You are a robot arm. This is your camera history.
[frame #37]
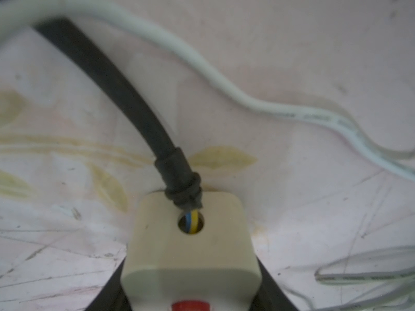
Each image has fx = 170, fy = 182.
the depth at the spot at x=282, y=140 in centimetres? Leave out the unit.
6.8

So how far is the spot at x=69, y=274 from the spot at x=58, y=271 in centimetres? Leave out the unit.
0.6

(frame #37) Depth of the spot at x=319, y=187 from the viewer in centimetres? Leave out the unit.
8.5

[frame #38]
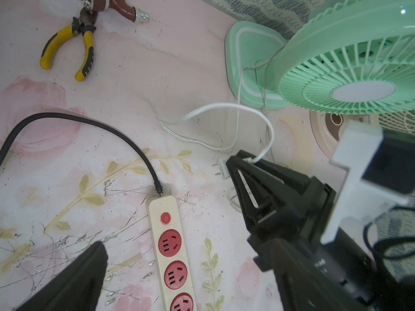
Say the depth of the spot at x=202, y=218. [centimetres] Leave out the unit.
32.2

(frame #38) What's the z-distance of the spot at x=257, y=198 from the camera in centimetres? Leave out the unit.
20.2

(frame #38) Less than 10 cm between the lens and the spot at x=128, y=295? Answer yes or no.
no

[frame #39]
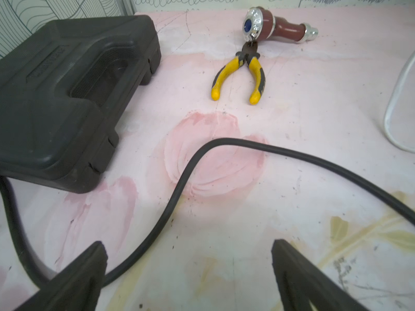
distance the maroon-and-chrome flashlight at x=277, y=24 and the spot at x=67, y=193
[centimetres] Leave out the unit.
34.9

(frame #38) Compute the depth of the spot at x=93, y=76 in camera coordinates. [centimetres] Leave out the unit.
27.4

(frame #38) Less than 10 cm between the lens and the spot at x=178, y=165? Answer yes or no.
no

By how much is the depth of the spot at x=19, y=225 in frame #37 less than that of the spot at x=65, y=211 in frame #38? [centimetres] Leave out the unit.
16.3

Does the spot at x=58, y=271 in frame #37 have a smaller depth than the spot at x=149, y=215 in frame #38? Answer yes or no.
yes

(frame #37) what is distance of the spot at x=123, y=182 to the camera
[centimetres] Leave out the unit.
6.8

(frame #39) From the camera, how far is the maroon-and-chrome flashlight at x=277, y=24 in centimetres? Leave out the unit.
26.5

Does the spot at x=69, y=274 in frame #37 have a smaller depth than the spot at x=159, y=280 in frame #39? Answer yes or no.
yes

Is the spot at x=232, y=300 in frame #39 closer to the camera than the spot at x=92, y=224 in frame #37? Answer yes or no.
no

